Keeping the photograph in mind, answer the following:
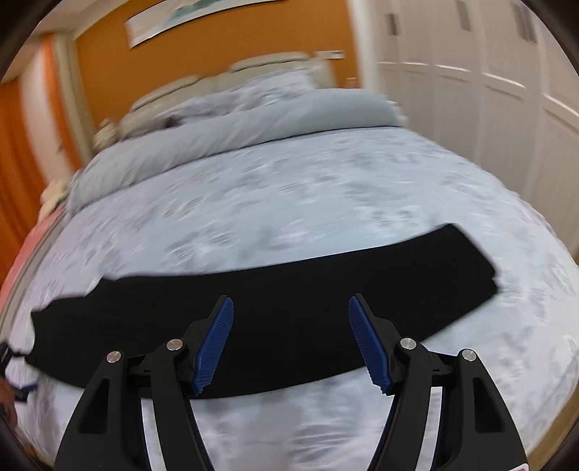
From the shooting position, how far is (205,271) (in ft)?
1.128

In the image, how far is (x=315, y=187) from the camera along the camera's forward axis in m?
0.481

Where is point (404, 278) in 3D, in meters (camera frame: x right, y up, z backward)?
(0.148, -0.045, -0.264)

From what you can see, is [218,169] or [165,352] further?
[218,169]

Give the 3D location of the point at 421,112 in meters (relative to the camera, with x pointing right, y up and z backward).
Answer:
(1.027, 1.036, -1.331)

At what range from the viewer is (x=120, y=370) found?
5.4 centimetres

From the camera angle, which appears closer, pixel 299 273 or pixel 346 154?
pixel 299 273

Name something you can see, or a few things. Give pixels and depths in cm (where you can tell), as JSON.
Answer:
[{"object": "folded grey duvet", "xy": [231, 126], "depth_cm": 79.3}, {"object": "bed", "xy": [325, 188], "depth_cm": 47.0}, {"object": "orange wall", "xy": [216, 47]}, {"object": "black pants", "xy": [282, 304], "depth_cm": 27.3}]

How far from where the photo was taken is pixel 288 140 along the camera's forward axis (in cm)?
80.0

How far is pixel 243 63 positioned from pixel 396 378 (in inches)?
79.98

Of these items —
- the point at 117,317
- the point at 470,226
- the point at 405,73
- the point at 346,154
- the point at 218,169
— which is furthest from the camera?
the point at 405,73

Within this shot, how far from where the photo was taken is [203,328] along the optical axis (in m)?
0.088

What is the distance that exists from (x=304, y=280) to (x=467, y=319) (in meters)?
0.227

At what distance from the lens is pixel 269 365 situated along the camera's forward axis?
0.708ft

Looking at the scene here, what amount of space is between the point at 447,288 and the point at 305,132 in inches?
30.42

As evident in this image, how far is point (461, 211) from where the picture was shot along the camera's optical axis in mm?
344

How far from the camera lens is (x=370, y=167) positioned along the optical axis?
0.520m

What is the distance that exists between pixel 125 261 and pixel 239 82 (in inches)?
63.08
